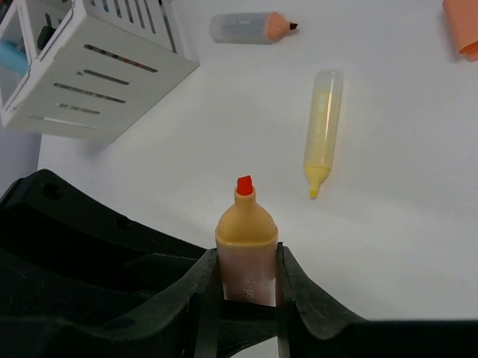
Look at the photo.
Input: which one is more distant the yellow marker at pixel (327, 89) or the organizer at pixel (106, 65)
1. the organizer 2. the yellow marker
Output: 1. the organizer
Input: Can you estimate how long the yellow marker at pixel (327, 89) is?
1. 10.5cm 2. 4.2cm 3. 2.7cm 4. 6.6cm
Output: 1. 10.5cm
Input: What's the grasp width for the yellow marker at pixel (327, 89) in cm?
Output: 2.3cm.
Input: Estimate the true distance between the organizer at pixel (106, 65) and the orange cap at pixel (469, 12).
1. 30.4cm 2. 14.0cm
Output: 1. 30.4cm
